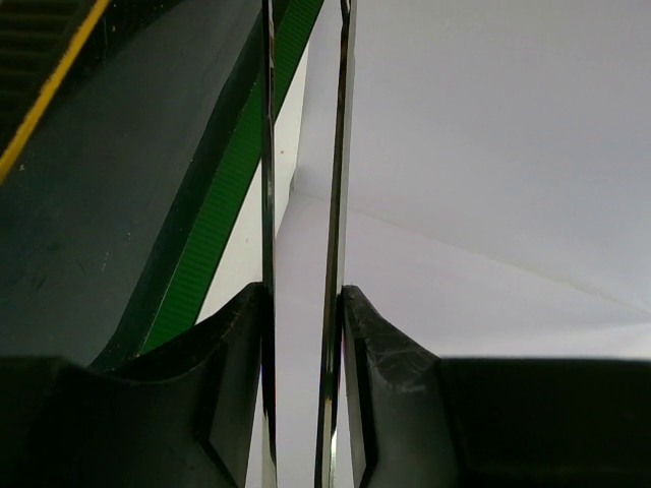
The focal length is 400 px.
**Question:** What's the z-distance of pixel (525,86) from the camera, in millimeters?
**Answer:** I'd estimate 408 mm.

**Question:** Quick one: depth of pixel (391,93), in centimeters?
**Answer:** Roughly 48.7 cm.

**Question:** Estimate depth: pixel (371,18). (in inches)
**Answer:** Close to 15.3 in.

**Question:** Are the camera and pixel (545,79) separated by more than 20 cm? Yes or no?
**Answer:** yes

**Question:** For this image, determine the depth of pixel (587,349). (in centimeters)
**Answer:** It's roughly 93.1 cm from the lens.

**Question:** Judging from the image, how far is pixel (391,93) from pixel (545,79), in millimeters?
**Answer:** It comes to 168 mm.

